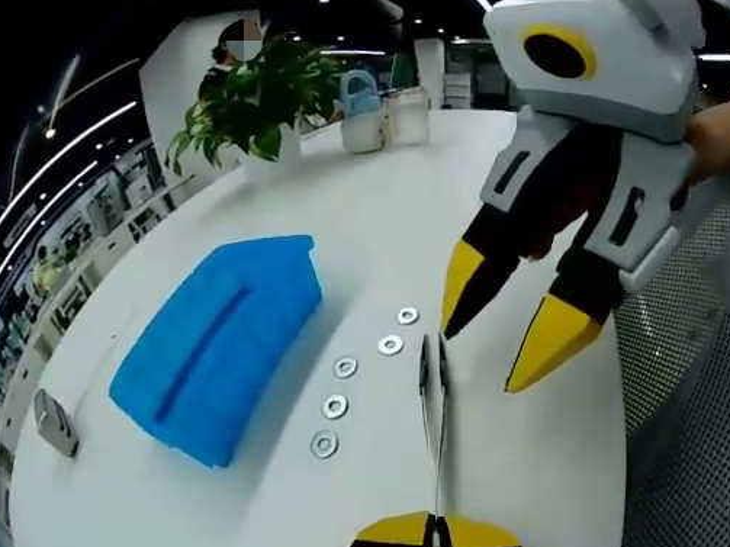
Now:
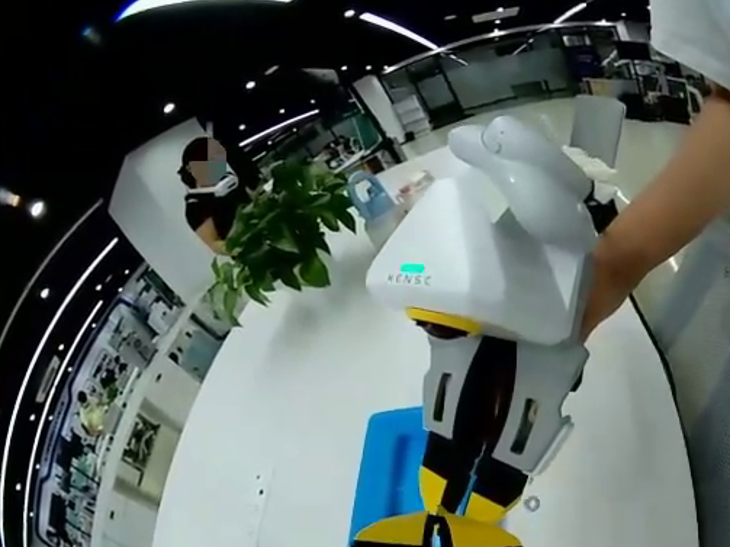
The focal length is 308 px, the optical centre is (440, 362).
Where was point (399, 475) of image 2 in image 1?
[217, 330]
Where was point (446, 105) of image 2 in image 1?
[495, 94]
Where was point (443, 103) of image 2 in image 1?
[493, 92]
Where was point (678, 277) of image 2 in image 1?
hidden
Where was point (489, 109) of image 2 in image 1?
hidden
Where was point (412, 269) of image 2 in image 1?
moved
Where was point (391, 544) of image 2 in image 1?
on the gripper
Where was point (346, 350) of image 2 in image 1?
[257, 217]
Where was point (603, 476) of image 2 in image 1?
[467, 410]
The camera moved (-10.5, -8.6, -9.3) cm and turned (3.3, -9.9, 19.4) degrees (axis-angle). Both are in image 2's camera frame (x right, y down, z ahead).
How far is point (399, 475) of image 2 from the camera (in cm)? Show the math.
Match in image 1: (217, 330)
Lens distortion: too large to triangulate
Estimated depth ≈ 34.0 cm
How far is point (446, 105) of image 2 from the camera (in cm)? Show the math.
Match in image 1: (495, 94)
Lens distortion: too large to triangulate
Estimated depth ≈ 404.0 cm
